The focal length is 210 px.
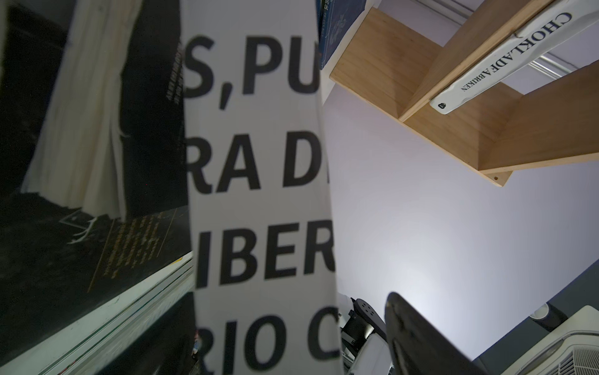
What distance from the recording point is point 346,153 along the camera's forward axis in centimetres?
77.2

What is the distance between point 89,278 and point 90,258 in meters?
0.015

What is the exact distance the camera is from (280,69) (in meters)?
0.060

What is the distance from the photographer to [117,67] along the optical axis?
0.074 m

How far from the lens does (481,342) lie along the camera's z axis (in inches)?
29.93

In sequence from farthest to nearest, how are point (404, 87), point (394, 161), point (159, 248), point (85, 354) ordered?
point (394, 161), point (404, 87), point (85, 354), point (159, 248)

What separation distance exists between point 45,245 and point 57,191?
0.035 meters

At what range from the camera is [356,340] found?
473 mm

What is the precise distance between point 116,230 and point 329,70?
0.515 m

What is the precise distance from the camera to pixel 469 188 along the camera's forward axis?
0.690 metres

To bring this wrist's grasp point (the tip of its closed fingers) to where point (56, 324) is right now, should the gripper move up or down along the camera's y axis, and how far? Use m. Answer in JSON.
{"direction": "down", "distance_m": 0.021}

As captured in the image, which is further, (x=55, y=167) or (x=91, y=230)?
(x=91, y=230)

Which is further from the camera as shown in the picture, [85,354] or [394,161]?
[394,161]

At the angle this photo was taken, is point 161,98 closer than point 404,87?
Yes

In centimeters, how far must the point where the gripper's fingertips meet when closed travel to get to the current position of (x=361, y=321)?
49.9

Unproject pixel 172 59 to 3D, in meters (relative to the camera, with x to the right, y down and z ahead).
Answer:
(-0.054, -0.052, 0.094)

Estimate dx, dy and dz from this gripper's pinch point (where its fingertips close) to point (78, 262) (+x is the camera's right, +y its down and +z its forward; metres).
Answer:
(-0.113, -0.013, 0.017)

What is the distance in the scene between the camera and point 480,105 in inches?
19.79

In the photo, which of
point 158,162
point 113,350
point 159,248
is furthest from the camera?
point 113,350

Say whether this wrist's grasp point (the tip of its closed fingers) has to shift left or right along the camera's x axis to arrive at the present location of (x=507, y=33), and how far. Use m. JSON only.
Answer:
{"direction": "right", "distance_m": 0.240}

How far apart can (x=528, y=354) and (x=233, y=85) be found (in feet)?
8.658

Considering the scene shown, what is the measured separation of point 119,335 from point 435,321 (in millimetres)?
967

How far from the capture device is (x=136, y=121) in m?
0.085

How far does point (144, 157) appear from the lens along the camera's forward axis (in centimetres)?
9.2

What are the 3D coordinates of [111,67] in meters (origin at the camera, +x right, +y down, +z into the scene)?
(-0.064, -0.038, 0.073)

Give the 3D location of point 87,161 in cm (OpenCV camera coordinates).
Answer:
(-7.5, -0.8, 7.7)

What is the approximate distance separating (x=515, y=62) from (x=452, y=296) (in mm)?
786
